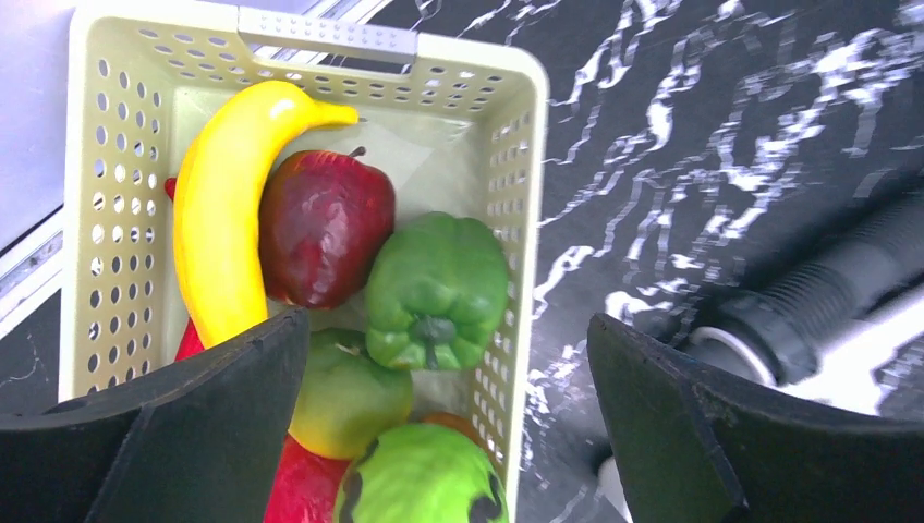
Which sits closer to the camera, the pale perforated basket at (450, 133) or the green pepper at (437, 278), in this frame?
green pepper
